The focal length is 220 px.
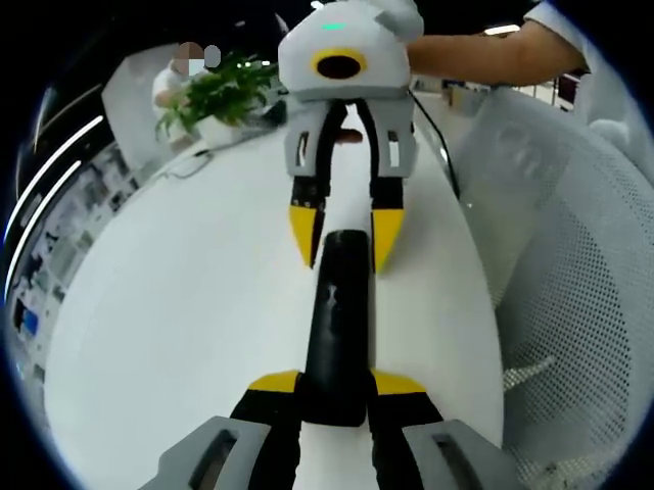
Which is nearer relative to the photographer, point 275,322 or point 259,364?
point 259,364

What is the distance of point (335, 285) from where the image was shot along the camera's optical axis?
0.486 ft

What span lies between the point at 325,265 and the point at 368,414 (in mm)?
109

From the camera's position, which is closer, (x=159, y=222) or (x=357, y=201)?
(x=357, y=201)

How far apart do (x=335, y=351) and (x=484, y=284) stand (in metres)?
0.13

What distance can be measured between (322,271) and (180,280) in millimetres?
178

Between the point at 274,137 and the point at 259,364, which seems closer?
the point at 259,364

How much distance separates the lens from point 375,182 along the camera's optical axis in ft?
0.46

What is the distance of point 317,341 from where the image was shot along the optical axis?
0.417 ft

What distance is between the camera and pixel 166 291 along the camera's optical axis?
19.5 cm

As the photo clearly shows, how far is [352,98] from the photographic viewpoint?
0.12 meters

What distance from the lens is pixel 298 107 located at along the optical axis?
0.415 feet

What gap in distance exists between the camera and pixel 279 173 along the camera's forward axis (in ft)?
1.08

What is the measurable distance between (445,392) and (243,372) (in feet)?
0.46

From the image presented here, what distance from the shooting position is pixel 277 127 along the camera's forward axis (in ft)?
1.89

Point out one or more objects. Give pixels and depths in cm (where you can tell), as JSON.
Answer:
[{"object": "white mesh chair", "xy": [572, 265]}, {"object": "thin cable", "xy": [439, 134]}, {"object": "potted plant", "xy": [220, 92]}, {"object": "black remote control", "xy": [335, 337], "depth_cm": 12.5}, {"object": "white table", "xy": [174, 306], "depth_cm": 18.0}]

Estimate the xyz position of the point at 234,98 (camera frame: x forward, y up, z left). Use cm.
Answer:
(42.4, 46.1, 29.2)

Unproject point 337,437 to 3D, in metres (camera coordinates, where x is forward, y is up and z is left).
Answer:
(0.095, -0.101, 0.001)
